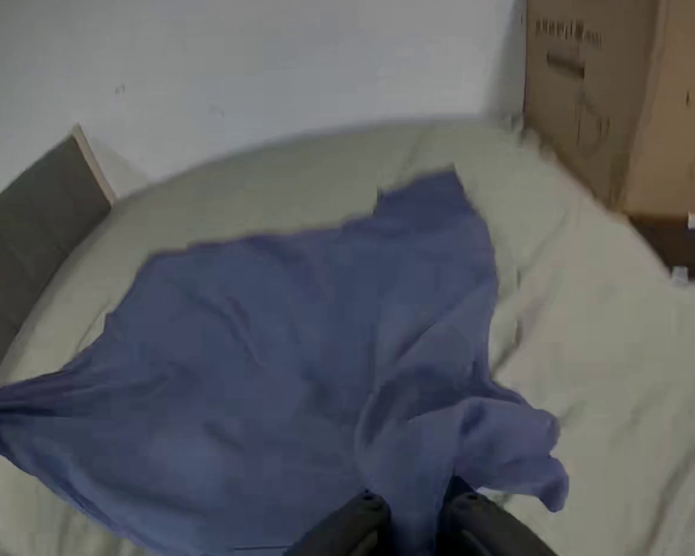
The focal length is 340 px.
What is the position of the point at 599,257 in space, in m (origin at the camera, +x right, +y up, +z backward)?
(0.325, 0.041, -0.360)

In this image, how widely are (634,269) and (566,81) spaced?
1.537ft

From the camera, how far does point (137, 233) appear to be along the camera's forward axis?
2.608 ft

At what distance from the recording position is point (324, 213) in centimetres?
56.8

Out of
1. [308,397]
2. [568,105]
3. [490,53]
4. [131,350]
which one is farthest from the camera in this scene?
[490,53]

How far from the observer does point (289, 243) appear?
487mm

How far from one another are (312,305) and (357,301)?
0.052 meters

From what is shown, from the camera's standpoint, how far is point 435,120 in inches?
35.49

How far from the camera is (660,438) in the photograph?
7.05 inches

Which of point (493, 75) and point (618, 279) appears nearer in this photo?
point (618, 279)

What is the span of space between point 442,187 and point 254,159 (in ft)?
2.023

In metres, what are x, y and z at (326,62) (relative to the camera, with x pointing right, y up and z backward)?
(-0.087, 0.630, -0.881)

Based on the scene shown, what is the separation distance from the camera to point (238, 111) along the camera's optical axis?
3.284ft

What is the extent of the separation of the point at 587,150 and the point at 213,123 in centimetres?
106.4

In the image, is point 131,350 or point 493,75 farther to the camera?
point 493,75

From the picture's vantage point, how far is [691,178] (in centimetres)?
33.8

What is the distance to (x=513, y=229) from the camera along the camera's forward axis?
43.4 centimetres

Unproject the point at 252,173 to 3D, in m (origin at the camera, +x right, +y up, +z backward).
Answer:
(-0.246, 0.268, -0.835)

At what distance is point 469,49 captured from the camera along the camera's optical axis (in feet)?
2.607

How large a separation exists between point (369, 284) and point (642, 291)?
1.108ft

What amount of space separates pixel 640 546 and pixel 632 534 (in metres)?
0.013

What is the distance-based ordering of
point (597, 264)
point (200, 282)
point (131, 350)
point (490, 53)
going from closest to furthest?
point (597, 264)
point (131, 350)
point (200, 282)
point (490, 53)

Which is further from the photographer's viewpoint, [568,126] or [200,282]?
[568,126]
